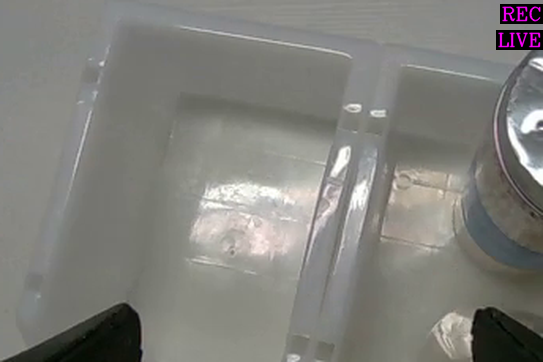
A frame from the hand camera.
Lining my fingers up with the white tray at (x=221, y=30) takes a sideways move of 40 millimeters left.
